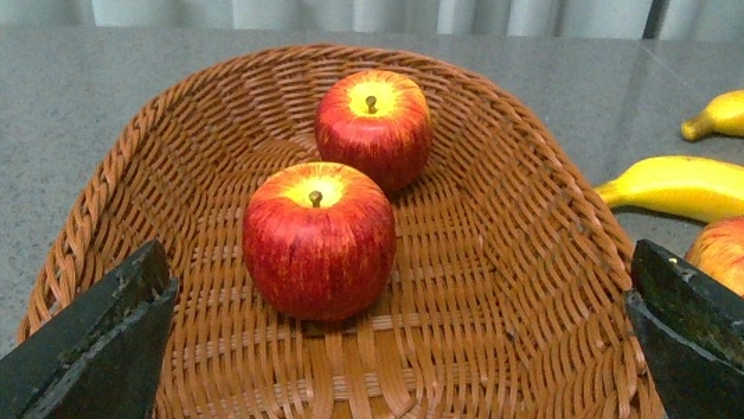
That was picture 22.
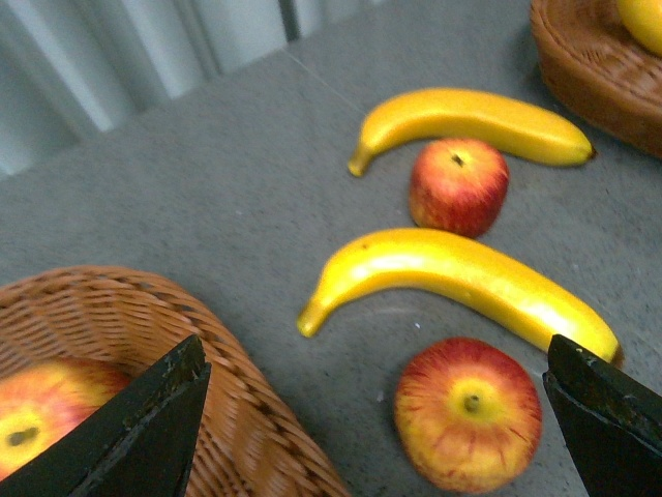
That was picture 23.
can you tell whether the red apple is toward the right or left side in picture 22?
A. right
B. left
A. right
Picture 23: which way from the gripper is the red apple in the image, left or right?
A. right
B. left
B. left
